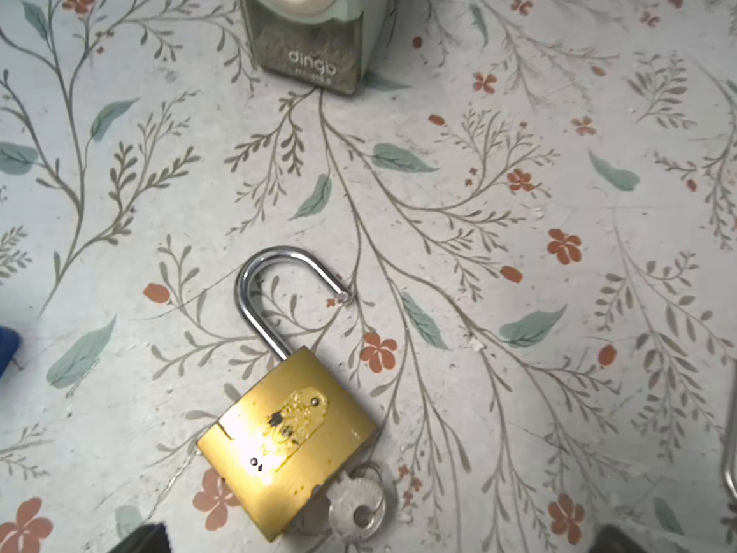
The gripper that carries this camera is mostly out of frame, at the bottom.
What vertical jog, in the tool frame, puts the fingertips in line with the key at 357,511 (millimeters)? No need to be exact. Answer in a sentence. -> Move the gripper 39 mm down.
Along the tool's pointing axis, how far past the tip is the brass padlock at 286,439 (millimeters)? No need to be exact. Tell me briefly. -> 46 mm from the fingertips.
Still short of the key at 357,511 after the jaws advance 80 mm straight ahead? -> Nope.
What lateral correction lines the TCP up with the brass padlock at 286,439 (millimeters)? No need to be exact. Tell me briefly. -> Just about 29 mm to the left.
